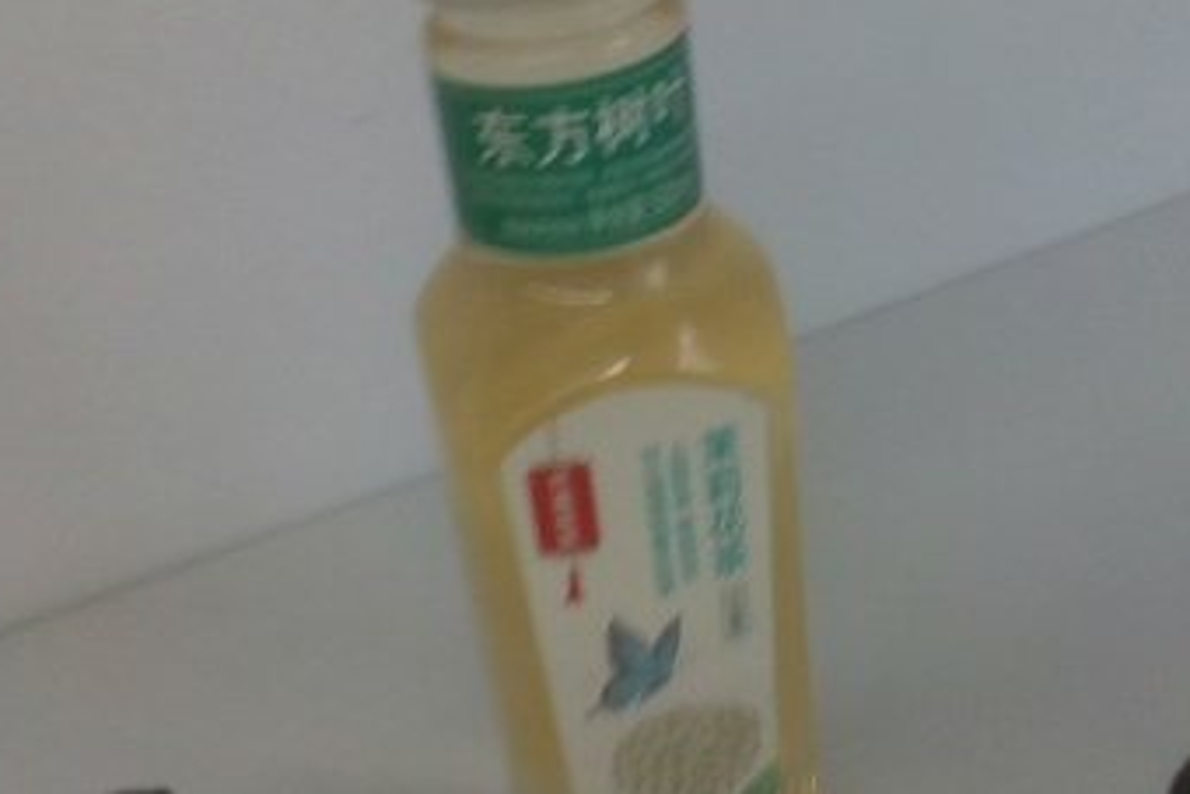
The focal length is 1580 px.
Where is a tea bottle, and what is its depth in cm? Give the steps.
Pixel: (624, 554)
Edge pixels: (434, 408), (789, 349)
Size in pixels = √((789 − 434)² + (408 − 349)²) = 360 px
Physical size ≈ 5.9 cm
Distance from the camera = focal length × physical size / size in pixels = 1580 × 5.9 / 360 = 25.9 cm
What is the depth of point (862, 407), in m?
0.479
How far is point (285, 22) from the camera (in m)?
0.382
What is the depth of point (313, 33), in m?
0.385
